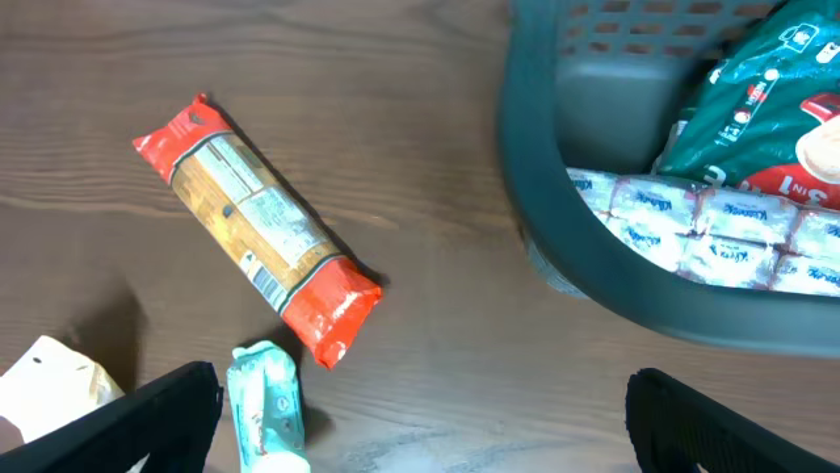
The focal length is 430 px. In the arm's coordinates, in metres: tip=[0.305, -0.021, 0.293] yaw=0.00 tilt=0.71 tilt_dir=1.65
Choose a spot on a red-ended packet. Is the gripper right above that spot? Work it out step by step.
Red-ended packet: at (310, 283)
Going straight down, the gripper lands at: (442, 358)
Error right in the picture ≈ -0.115 m
Error up in the picture ≈ 0.063 m
Picture right, in the arm's axes = (cos(yaw), sin(yaw)) = (cos(0.00), sin(0.00)) = (1.000, 0.000)
Picture up, in the arm's axes = (-sin(yaw), cos(yaw)) = (0.000, 1.000)
Move = error right × picture right + error up × picture up = -0.115 × (1.000, 0.000) + 0.063 × (0.000, 1.000) = (-0.115, 0.063) m
Target = tip + move = (0.305, -0.021) + (-0.115, 0.063) = (0.190, 0.042) m
Length of the move = √((-0.115)² + 0.063²) = 0.131 m
Lined up (within 0.02 m)? 0.131 ≥ 0.02, so no
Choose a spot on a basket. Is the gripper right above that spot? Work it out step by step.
Basket: at (608, 57)
Going straight down, the gripper lands at: (442, 358)
Error right in the picture ≈ 0.160 m
Error up in the picture ≈ 0.278 m
Picture right, in the arm's axes = (cos(yaw), sin(yaw)) = (cos(0.00), sin(0.00)) = (1.000, 0.000)
Picture up, in the arm's axes = (-sin(yaw), cos(yaw)) = (0.000, 1.000)
Move = error right × picture right + error up × picture up = 0.160 × (1.000, 0.000) + 0.278 × (0.000, 1.000) = (0.160, 0.278) m
Target = tip + move = (0.305, -0.021) + (0.160, 0.278) = (0.465, 0.257) m
Length of the move = √(0.160² + 0.278²) = 0.321 m
Lined up (within 0.02 m)? 0.321 ≥ 0.02, so no
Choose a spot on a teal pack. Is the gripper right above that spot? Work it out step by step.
Teal pack: at (264, 389)
Going straight down, the gripper lands at: (442, 358)
Error right in the picture ≈ -0.148 m
Error up in the picture ≈ -0.026 m
Picture right, in the arm's axes = (cos(yaw), sin(yaw)) = (cos(0.00), sin(0.00)) = (1.000, 0.000)
Picture up, in the arm's axes = (-sin(yaw), cos(yaw)) = (0.000, 1.000)
Move = error right × picture right + error up × picture up = -0.148 × (1.000, 0.000) + (-0.026) × (0.000, 1.000) = (-0.148, -0.026) m
Target = tip + move = (0.305, -0.021) + (-0.148, -0.026) = (0.157, -0.047) m
Length of the move = √((-0.148)² + (-0.026)²) = 0.150 m
Lined up (within 0.02 m)? 0.150 ≥ 0.02, so no
